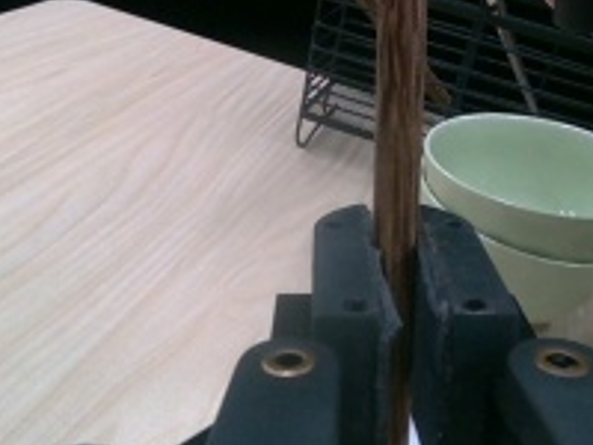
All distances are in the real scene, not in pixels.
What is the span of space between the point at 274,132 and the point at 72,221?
0.179m

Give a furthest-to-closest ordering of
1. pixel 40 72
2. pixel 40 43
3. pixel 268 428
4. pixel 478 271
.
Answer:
pixel 40 43 > pixel 40 72 > pixel 478 271 > pixel 268 428

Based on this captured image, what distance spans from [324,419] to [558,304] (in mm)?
282

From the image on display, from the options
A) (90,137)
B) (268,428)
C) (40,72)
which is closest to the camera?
(268,428)

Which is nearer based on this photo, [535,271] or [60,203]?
[535,271]

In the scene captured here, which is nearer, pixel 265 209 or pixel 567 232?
pixel 567 232

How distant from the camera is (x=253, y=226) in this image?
1.261 feet

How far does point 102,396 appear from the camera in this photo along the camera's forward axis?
0.887 feet

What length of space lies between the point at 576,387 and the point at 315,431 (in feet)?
0.093

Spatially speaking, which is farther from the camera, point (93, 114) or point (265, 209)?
point (93, 114)

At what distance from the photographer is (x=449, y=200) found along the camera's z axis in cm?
30.7

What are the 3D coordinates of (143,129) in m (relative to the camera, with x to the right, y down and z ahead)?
(-0.106, -0.066, 0.456)

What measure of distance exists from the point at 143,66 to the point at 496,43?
28.9 centimetres

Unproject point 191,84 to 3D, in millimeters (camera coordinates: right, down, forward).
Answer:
(-85, -113, 529)

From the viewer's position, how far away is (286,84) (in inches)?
22.16

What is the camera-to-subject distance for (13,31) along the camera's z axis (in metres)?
0.553

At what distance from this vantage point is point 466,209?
0.981 ft

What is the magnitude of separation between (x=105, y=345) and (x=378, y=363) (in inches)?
9.36

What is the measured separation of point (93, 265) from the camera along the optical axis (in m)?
0.334

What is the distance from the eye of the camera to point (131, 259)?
1.122 feet

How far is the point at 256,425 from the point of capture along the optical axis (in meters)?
0.062

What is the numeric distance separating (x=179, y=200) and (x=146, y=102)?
0.424 ft

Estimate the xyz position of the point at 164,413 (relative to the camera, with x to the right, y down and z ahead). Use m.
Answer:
(-0.054, 0.079, 0.268)
